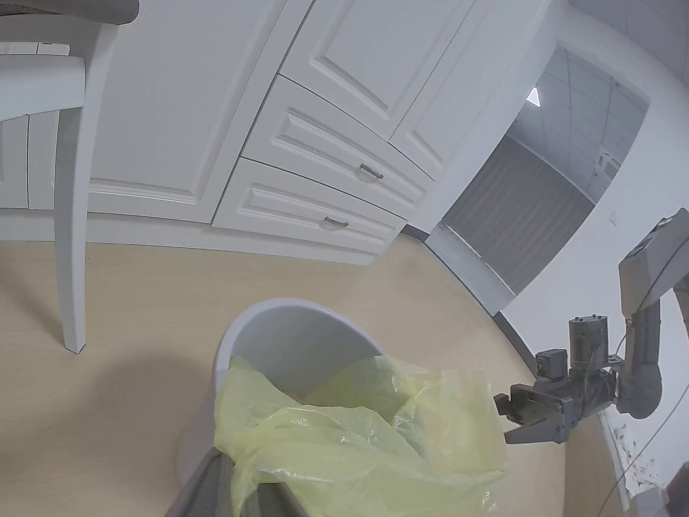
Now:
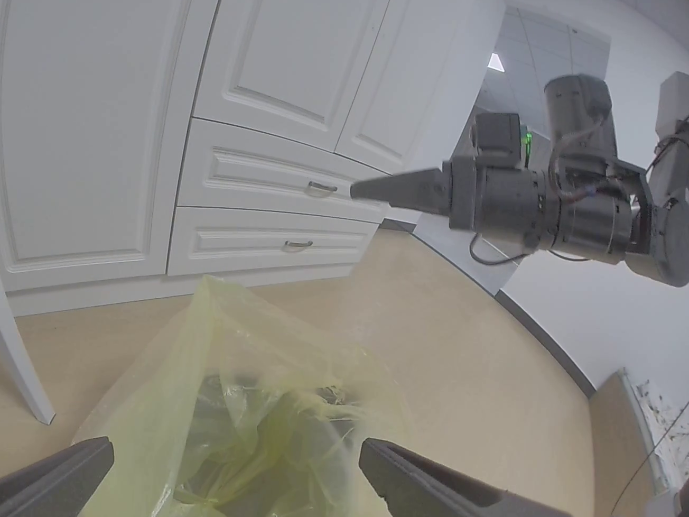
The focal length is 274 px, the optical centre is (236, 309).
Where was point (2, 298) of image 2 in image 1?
[85, 187]
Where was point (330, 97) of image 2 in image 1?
[397, 90]
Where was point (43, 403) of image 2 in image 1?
[80, 327]
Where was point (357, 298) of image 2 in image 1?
[376, 288]
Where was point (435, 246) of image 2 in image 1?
[444, 258]
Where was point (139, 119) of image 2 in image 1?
[229, 61]
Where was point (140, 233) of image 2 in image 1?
[198, 176]
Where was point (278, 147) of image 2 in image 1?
[344, 123]
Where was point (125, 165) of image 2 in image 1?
[204, 102]
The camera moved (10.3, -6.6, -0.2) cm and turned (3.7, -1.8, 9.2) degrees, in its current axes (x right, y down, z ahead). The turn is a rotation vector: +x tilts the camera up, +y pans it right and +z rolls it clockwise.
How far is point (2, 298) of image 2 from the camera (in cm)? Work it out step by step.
Match in image 1: (85, 187)
Lens distortion: too large to triangulate
Depth ≈ 24.4 cm
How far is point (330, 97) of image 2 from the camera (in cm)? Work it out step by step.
Match in image 1: (397, 90)
Lens distortion: too large to triangulate
Depth ≈ 52.0 cm
